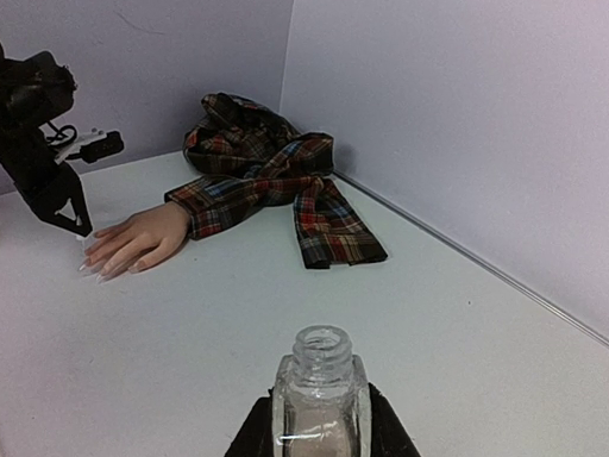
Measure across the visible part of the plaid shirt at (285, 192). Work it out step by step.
Real span ≈ 33.4 cm
Endpoints: (185, 156), (359, 219)
Span in the image = √((359 - 185)² + (219 - 156)²) = 185 px
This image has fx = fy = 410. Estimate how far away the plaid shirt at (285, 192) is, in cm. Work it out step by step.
Depth = focal length · real span / span in the image = 410 · 33.4 / 185 = 74.0 cm
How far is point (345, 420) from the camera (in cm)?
7.4
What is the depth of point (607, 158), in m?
0.50
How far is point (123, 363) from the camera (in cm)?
38.5
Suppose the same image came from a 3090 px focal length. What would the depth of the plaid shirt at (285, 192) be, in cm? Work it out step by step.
Depth = focal length · real span / span in the image = 3090 · 33.4 / 185 = 557.9 cm
